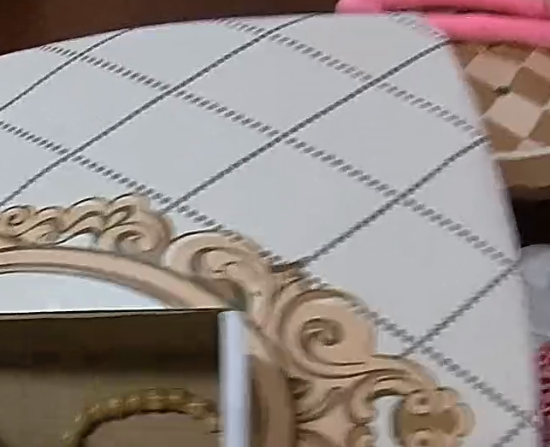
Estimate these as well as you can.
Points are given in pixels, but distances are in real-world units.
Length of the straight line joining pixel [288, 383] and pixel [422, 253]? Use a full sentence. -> The estimated distance from pixel [422, 253] to pixel [288, 383] is 86 millimetres.
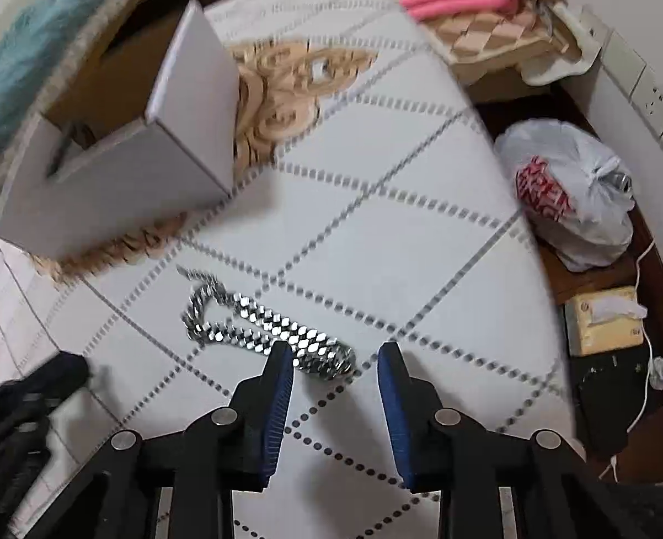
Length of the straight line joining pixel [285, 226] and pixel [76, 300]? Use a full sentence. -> The estimated distance from pixel [76, 300] to pixel [285, 226] is 171 millimetres.
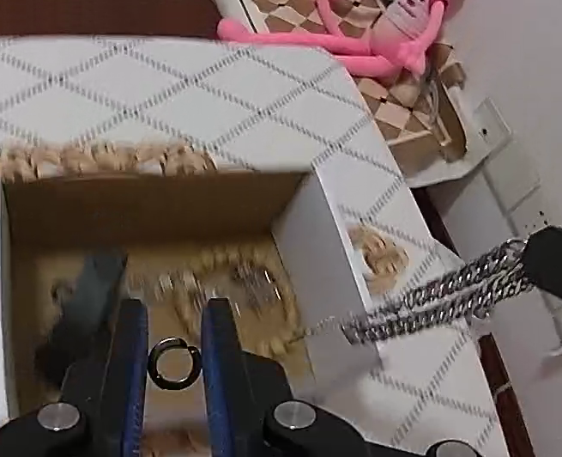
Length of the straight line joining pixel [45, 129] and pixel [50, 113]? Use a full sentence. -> The estimated distance from pixel [50, 113] to pixel [45, 129] is 15 millimetres.
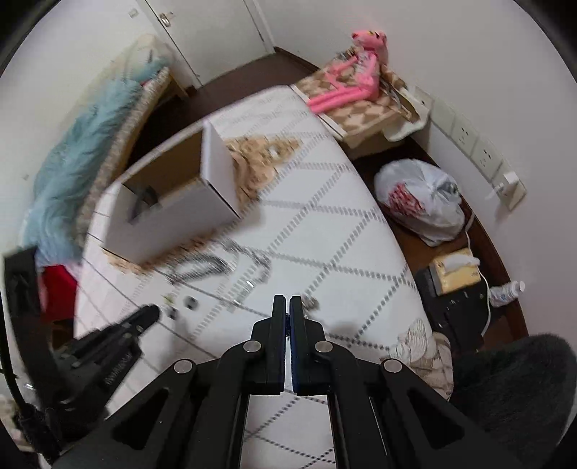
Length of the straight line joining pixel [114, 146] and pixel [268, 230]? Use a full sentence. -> The estimated distance from pixel [268, 230] to pixel [114, 146] is 948 millimetres.
